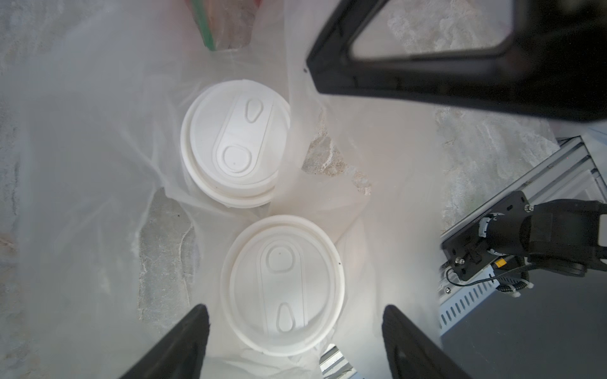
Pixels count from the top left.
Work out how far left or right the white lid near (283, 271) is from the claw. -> left by 1.0 centimeters
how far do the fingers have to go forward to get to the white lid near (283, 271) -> approximately 4.1 centimeters
